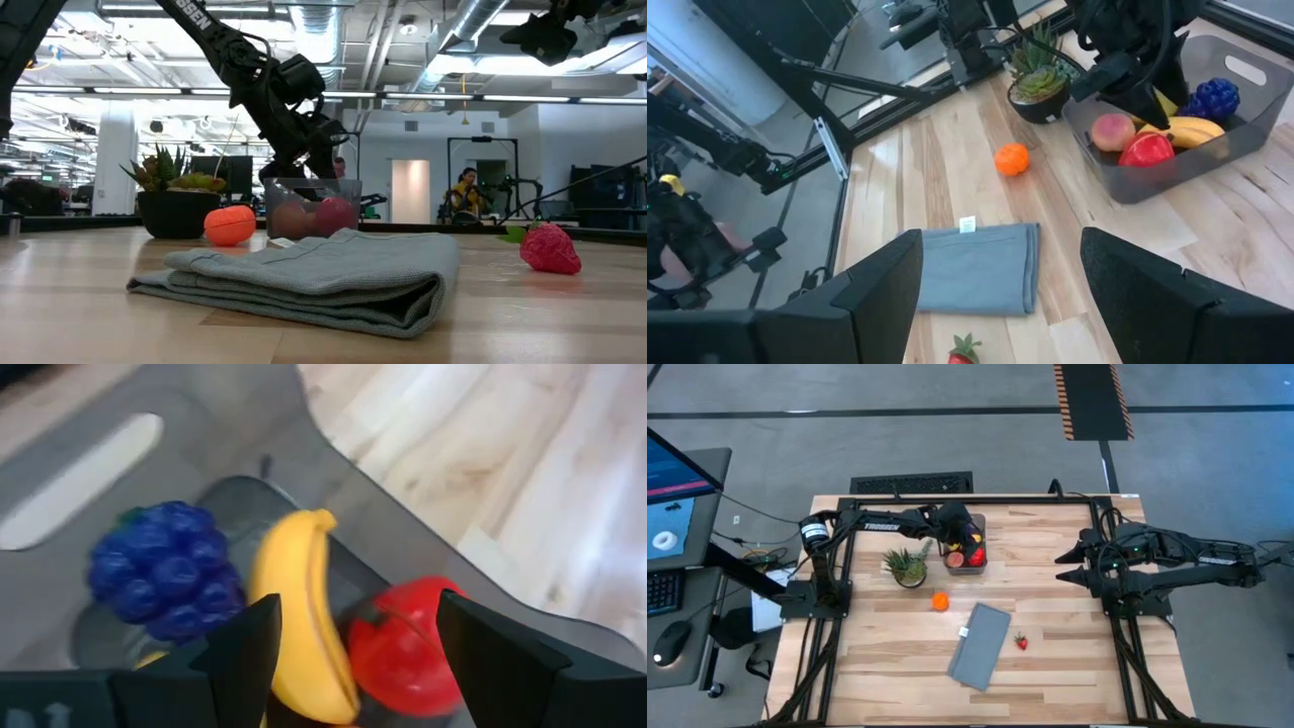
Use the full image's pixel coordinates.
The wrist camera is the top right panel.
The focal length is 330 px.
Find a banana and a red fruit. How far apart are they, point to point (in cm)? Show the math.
Banana: at (1189, 128), depth ≈ 37.3 cm
Red fruit: at (1144, 150), depth ≈ 36.5 cm
Gap in the image plane ≈ 6.3 cm
Depth gap = 37.3 − 36.5 = 0.8 cm
Distance = √(gap in the image plane² + depth gap²) = √(6.3² + 0.8²) = 6.4 cm
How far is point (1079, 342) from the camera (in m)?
0.323
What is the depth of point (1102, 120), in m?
0.428
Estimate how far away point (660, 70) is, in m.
3.433
